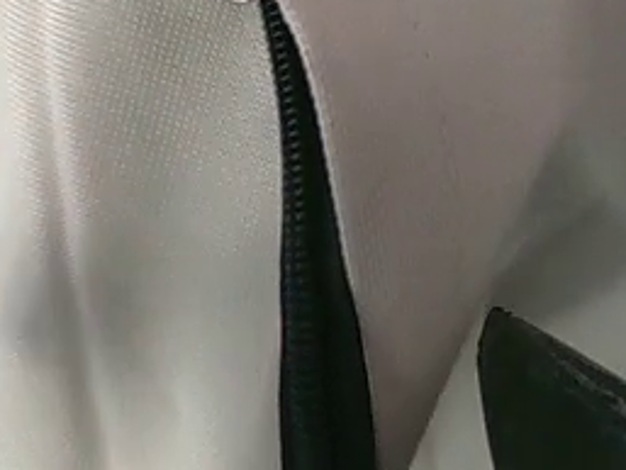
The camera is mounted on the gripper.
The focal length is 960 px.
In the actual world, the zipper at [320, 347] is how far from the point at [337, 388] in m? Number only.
0.008

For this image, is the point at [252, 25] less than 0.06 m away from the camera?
no

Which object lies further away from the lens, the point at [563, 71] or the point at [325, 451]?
point at [563, 71]

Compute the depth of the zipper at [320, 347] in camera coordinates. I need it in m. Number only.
0.127

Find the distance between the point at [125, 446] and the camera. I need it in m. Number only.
0.157

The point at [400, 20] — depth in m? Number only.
0.134

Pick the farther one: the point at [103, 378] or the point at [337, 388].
point at [103, 378]

